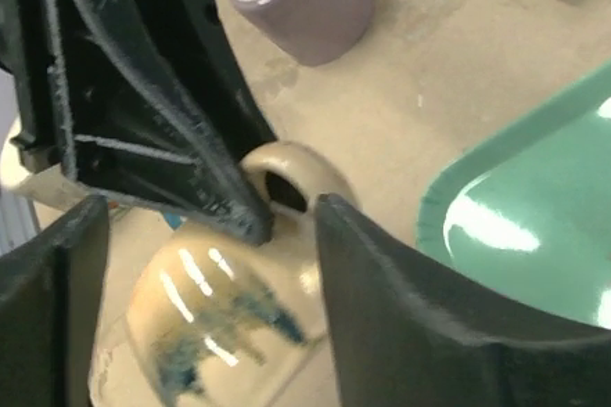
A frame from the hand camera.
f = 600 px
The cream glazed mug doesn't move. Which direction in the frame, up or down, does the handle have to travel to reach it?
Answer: down
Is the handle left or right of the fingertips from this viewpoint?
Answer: right
